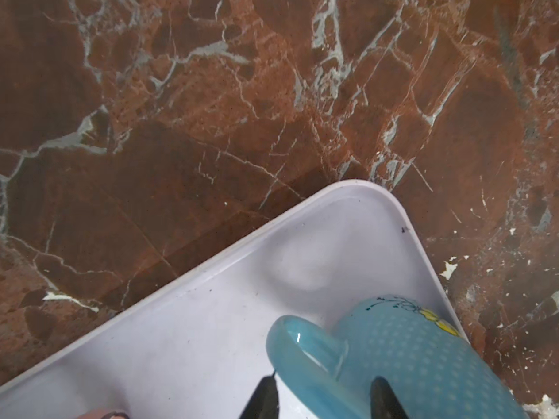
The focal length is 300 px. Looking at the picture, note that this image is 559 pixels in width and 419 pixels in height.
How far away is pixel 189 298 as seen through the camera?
0.577ft

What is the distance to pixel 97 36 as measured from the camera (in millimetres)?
177

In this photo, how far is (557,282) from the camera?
7.02 inches

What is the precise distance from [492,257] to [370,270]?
87mm

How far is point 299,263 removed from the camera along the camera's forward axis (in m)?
0.175

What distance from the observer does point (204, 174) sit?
178mm

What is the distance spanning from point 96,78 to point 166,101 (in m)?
0.035

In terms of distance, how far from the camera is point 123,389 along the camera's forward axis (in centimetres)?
17.7

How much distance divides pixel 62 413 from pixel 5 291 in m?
0.068

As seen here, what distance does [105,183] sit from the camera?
0.585 ft

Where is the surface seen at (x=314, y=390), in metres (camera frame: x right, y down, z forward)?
(0.014, 0.064, 0.108)

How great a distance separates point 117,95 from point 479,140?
213mm

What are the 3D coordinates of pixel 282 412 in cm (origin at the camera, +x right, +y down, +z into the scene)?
(0.3, 11.6, 17.8)

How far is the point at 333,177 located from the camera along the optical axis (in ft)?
0.583

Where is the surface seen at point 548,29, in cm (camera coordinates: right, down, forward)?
(17.7, -11.2, 17.5)

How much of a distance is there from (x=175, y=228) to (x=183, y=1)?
4.51 inches

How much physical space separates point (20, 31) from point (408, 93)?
0.207 metres

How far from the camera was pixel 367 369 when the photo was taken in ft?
0.403
